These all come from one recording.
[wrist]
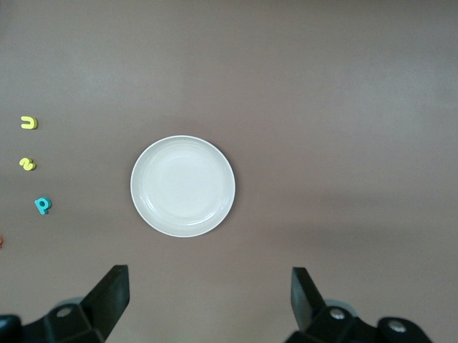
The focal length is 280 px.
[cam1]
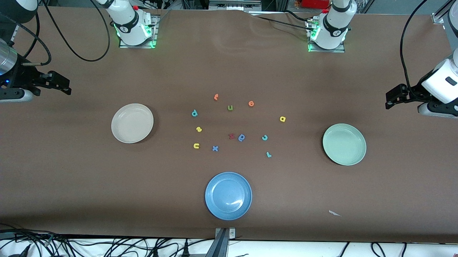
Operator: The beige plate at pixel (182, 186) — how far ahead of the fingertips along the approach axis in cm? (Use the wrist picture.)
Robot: 38.3
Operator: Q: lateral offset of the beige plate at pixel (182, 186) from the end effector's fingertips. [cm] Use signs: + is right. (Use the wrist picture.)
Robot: -8.1
